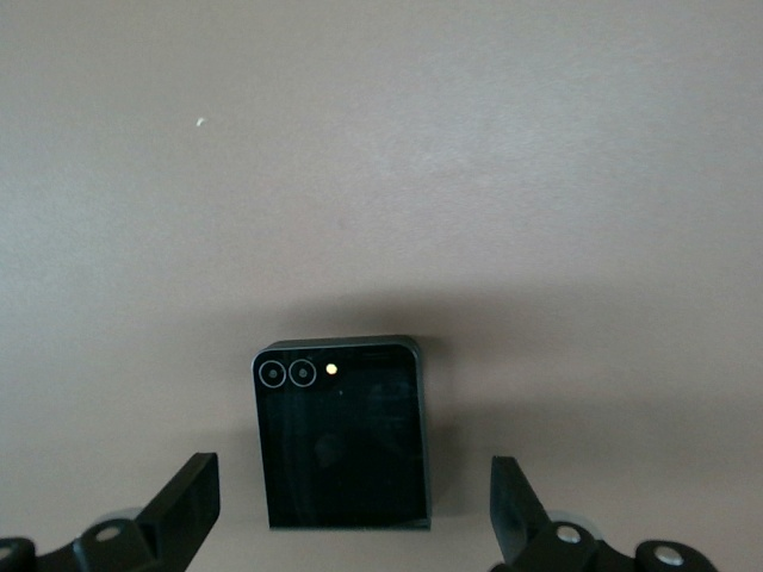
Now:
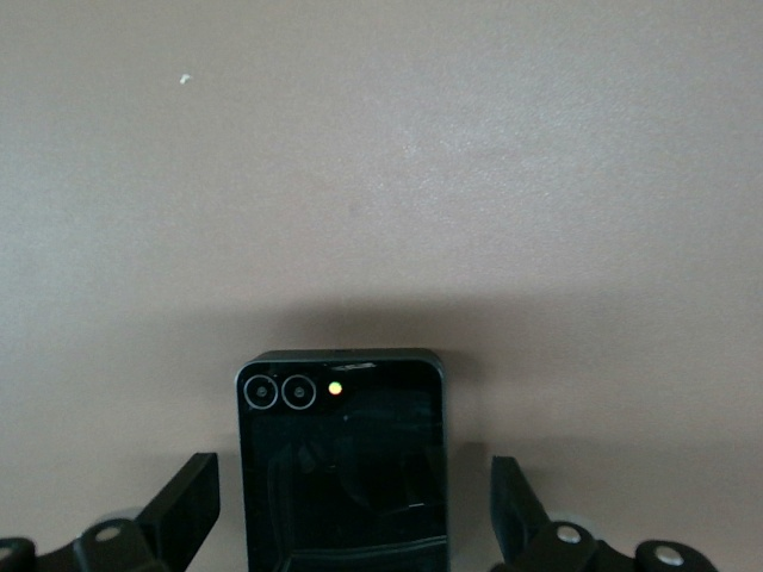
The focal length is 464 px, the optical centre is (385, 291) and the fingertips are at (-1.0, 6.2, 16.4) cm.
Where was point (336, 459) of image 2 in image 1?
[334, 426]
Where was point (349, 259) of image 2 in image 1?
[340, 264]
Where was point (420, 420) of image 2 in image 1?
[399, 392]
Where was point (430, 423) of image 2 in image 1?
[408, 395]
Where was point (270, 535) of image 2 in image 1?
[284, 487]
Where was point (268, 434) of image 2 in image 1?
[280, 407]
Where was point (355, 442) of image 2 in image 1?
[348, 411]
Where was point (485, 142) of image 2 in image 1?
[446, 165]
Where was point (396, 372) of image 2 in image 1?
[379, 354]
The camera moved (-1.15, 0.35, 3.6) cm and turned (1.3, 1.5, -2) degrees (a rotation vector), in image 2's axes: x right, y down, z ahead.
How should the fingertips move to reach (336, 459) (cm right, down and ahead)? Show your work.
Match in image 1: (334, 426)
Lens distortion: small
With the camera's turn undone = (334, 426) rotated by (-1.3, -1.5, 2) degrees = (316, 436)
Disparity in y = 436 − 459 = -23 px
Pixels from centre = 436 − 291 = 145 px
Depth = (focal length × move down − pixels from centre × move ahead) ÷ disparity = (464 × 0.35 − 145 × 3.6) ÷ (-23) = (162.4 − 522) ÷ (-23) = -359.6 ÷ (-23) = 15.6 cm
Right of the camera = (x − centre x) × depth ÷ focal length = (336 − 385) × 15.6 ÷ 464 = -1.6 cm
Down from the camera = (y − centre y) × depth ÷ focal length = (459 − 291) × 15.6 ÷ 464 = 5.6 cm
Offset = (right, down, depth) − fingertips = (-1.6, 5.6, 15.6) − (-1.0, 6.2, 16.4) = (-0.6, -0.6, -0.8) cm
If I closed now, would that point be between the fingertips? yes
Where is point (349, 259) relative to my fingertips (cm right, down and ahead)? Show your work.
Match in image 1: (340, 264)
Lens distortion: small
With the camera's turn undone = (340, 264) rotated by (-1.3, -1.5, 2) degrees = (329, 273)
Disparity in x = 329 − 349 = -20 px
Pixels from centre = 329 − 385 = -56 px
Depth = (focal length × move right − pixels from centre × move ahead) ÷ disparity = (464 × (-1.15) − (-56) × 3.6) ÷ (-20) = (-533.6 − (-201.6)) ÷ (-20) = -332 ÷ (-20) = 16.6 cm
Right of the camera = (x − centre x) × depth ÷ focal length = (349 − 385) × 16.6 ÷ 464 = -1.3 cm
Down from the camera = (y − centre y) × depth ÷ focal length = (259 − 291) × 16.6 ÷ 464 = -1.1 cm
Offset = (right, down, depth) − fingertips = (-1.3, -1.1, 16.6) − (-1.0, 6.2, 16.4) = (-0.3, -7.3, 0.2) cm
If I closed now, would that point be between the fingertips? no
